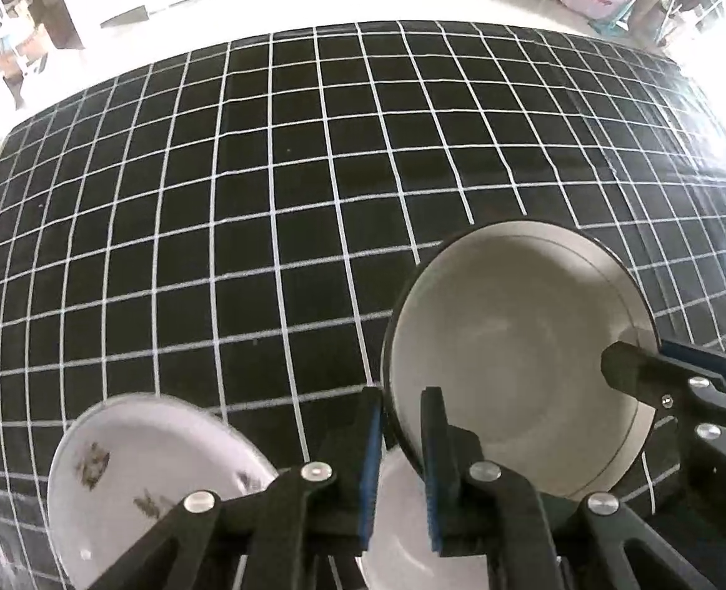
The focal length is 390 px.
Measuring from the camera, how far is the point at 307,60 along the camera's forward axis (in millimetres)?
379

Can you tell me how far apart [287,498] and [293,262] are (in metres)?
0.241

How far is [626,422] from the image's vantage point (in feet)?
0.417

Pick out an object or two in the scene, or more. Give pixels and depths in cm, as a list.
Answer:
- plain white bowl [428,572]: 21.6 cm
- white grid [272,190]: 31.8 cm

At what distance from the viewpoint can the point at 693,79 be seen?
19.20 inches

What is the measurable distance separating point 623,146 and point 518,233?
1.269ft

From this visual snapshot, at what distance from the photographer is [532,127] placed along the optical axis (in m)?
0.366

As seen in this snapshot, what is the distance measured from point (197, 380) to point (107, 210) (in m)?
0.196

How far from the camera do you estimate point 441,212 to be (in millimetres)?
319

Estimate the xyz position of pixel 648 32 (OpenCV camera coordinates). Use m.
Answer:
(1.535, -1.488, 1.291)

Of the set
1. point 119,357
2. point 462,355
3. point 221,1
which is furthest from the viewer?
point 221,1

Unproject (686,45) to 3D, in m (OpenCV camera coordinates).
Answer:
(1.721, -1.394, 1.171)

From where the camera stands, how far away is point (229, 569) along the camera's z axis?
61 millimetres

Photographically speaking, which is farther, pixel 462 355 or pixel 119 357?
pixel 119 357

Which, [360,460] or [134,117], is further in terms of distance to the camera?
[134,117]

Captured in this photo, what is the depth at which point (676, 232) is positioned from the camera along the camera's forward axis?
0.338m

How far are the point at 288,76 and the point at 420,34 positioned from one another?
0.186 m

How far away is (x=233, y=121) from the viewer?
1.128ft
